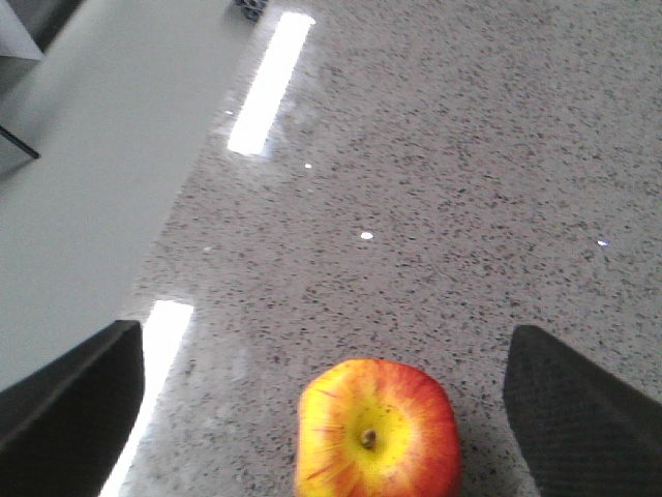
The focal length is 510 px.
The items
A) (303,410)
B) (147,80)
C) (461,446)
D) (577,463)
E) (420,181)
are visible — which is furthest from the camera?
(147,80)

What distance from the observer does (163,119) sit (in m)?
1.567

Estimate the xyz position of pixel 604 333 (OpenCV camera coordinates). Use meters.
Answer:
(0.143, 0.054, 0.269)

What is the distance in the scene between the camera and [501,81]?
1.210 feet

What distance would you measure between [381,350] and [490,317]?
0.205 feet

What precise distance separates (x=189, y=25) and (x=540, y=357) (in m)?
1.923

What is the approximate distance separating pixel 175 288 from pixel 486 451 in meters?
0.189

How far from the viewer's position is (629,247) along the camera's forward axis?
29.3 cm

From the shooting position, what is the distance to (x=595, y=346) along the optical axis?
0.266m

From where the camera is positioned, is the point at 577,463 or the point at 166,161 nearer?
the point at 577,463

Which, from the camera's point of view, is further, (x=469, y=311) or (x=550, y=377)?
(x=469, y=311)

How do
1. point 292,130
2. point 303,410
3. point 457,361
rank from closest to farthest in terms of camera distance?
1. point 303,410
2. point 457,361
3. point 292,130

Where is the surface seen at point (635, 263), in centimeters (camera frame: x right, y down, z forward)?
(17.1, 1.8, 28.8)

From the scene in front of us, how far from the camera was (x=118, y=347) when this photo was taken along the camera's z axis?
0.097m

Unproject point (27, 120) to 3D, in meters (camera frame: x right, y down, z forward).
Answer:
(-0.944, -0.345, 1.607)

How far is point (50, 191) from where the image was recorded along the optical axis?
145.2 centimetres

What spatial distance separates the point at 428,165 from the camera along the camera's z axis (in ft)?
1.097

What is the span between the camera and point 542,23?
39.8cm

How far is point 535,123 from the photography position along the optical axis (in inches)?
13.62

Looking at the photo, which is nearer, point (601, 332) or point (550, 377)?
point (550, 377)

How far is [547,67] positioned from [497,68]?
0.035m

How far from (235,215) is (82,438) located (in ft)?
0.802

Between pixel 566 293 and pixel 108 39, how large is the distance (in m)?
1.885
